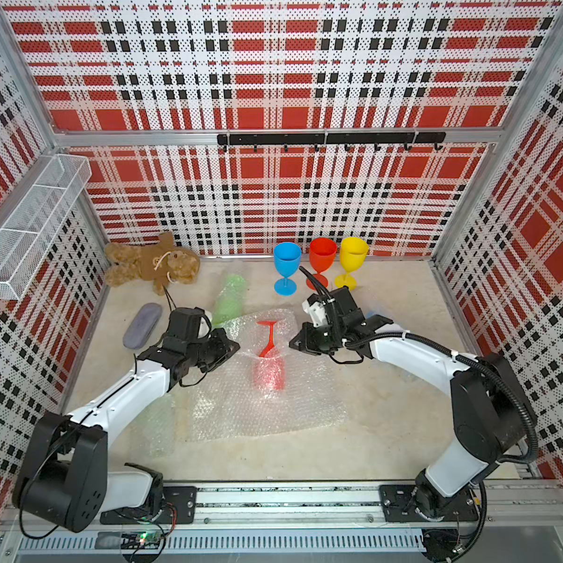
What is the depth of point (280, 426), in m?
0.846
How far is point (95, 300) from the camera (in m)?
1.167
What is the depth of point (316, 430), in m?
0.834
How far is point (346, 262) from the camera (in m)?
1.061
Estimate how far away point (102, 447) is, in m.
0.428
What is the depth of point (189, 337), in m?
0.701
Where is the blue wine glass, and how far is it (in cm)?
(285, 286), 114.6 cm
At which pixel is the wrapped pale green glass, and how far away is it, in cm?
(158, 423), 78.7 cm
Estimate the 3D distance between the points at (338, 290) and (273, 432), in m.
0.386
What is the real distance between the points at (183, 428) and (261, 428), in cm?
19.8
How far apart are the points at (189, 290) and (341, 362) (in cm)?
58.4
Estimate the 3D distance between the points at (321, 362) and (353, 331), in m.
0.292
